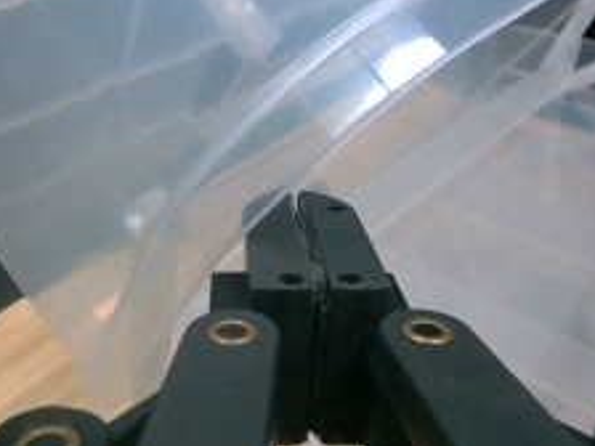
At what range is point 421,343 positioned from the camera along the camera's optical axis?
0.252 feet

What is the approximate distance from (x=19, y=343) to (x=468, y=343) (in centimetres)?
37.6

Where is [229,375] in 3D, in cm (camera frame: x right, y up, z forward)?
(-0.8, -1.8, 6.8)

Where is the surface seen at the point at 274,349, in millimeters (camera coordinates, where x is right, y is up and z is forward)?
(-3, -16, 74)

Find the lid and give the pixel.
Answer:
[221,104]

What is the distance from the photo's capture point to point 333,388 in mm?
90

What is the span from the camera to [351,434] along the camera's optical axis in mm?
92

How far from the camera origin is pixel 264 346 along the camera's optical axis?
0.074 m

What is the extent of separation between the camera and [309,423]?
0.093 m

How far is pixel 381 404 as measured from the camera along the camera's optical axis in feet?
0.272

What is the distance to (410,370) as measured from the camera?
0.071m

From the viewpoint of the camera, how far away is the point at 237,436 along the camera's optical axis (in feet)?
0.189
